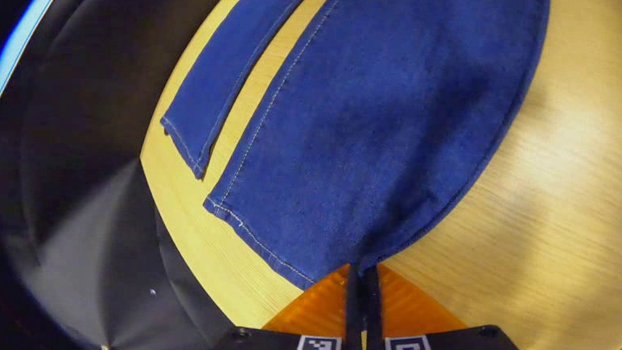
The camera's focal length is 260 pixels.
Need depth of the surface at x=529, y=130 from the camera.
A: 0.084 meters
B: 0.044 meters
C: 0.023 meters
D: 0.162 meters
A

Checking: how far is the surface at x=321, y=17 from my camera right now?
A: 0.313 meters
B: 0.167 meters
B

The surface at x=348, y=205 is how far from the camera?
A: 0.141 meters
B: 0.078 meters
A

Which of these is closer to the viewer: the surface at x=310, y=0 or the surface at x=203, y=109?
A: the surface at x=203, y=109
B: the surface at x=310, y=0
B

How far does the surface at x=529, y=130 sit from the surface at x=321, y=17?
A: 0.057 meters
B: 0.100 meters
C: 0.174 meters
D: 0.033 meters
C

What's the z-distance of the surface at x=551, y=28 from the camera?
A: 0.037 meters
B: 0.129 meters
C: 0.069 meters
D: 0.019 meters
C

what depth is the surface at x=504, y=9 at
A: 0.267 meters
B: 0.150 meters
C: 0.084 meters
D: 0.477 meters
C

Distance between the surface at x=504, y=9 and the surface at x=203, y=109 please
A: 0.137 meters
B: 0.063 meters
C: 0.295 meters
C

